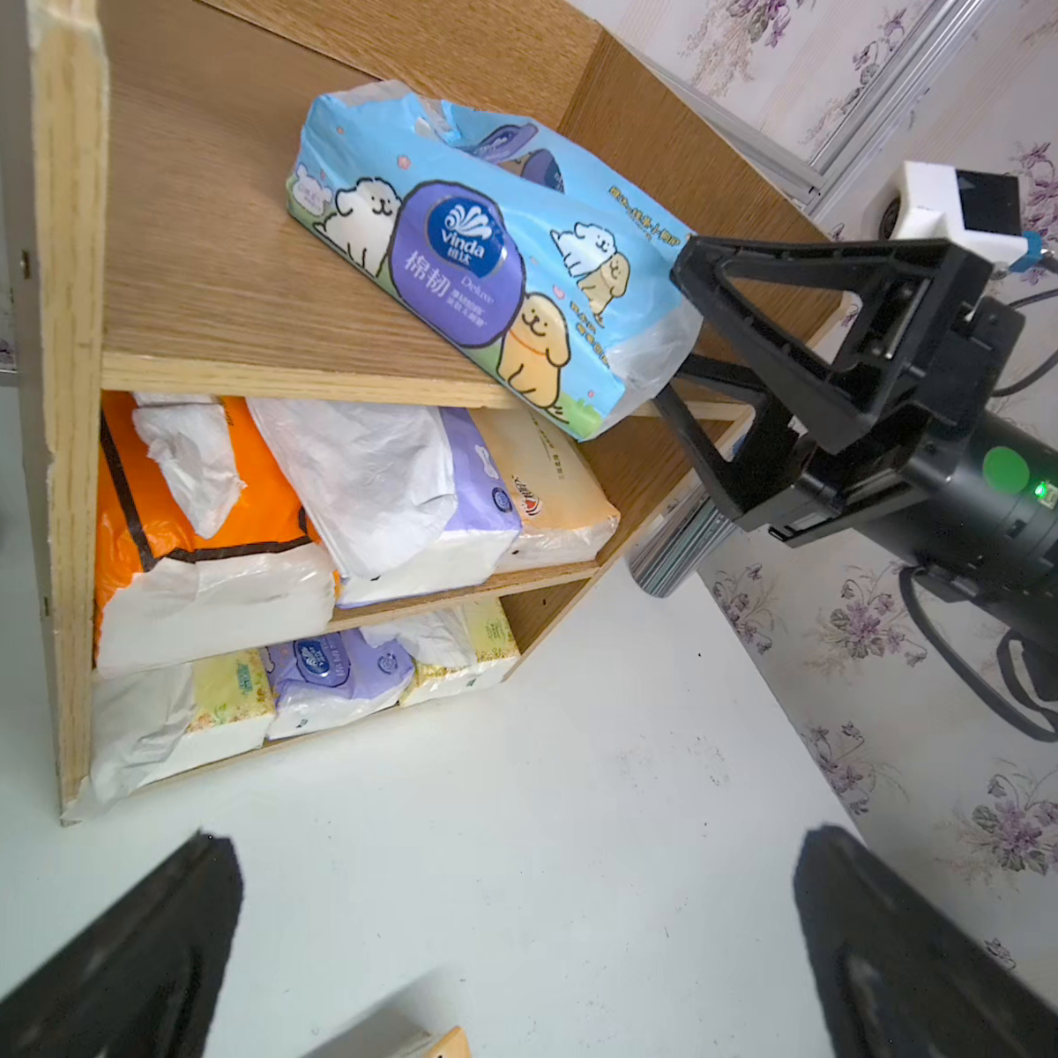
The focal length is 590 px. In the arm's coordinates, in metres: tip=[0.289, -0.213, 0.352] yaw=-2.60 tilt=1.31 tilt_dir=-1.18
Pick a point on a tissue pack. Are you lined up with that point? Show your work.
Tissue pack: at (492, 249)
Going straight down, the gripper lands: below the image
Offset right in the image: about -0.021 m
Offset up in the image: about 0.175 m
Image right, in the arm's axes = (cos(yaw), sin(yaw)) = (cos(-2.60), sin(-2.60)) = (-0.857, -0.516)
Image up, in the arm's axes = (-sin(yaw), cos(yaw)) = (0.516, -0.857)
Move = offset right * image right + offset up * image up = -0.021 * (-0.857, -0.516) + 0.175 * (0.516, -0.857) = (0.108, -0.139) m
Goal = tip + move = (0.289, -0.213) + (0.108, -0.139) = (0.397, -0.352) m
Distance to move = sqrt(0.108^2 + (-0.139)^2) = 0.176 m
Lined up (within 0.02 m)? 0.176 >= 0.02, so no
